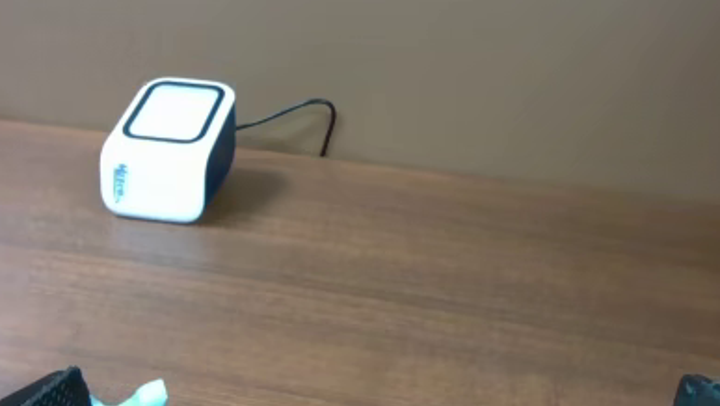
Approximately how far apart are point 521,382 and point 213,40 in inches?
17.57

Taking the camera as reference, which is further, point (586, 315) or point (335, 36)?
point (335, 36)

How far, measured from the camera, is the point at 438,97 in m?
0.601

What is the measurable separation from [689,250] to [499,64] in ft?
0.786

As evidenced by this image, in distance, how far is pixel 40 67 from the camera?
665 millimetres

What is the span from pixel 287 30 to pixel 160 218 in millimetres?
225

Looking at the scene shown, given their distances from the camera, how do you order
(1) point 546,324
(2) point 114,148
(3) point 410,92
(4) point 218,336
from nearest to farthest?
(4) point 218,336
(1) point 546,324
(2) point 114,148
(3) point 410,92

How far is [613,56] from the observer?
553mm

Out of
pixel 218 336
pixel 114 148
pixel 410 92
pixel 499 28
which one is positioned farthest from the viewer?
pixel 410 92

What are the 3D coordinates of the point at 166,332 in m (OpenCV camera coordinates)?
(-0.122, 0.081, 0.387)

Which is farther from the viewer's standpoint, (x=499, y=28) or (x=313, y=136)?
(x=313, y=136)

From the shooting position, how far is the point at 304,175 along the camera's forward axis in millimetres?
603

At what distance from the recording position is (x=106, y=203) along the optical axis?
50.7cm

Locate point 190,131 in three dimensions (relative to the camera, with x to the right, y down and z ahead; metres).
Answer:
(-0.141, -0.060, 0.506)

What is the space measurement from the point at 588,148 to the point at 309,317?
35.0 cm

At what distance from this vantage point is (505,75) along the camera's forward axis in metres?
0.579

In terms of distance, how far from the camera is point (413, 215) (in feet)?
1.785

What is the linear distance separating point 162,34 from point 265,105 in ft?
0.414

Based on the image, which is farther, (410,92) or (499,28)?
(410,92)

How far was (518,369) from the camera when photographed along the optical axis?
374mm

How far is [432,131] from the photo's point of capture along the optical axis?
2.031ft

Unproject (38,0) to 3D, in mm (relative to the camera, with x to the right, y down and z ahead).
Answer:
(-336, -211, 629)

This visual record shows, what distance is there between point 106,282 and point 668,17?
0.518 m
